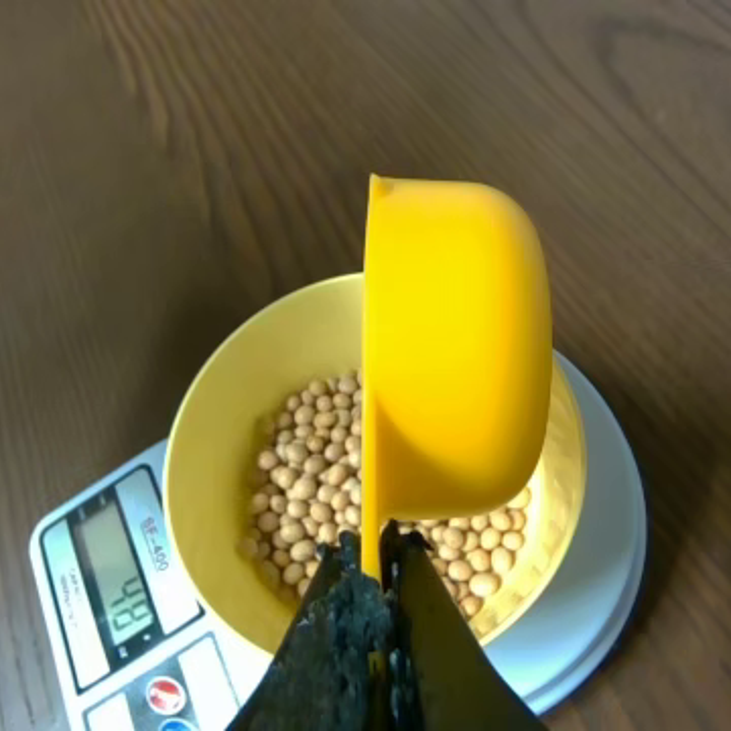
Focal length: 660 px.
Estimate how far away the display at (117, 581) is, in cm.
26.2
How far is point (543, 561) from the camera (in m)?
0.18
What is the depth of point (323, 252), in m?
0.33
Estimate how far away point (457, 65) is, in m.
0.38
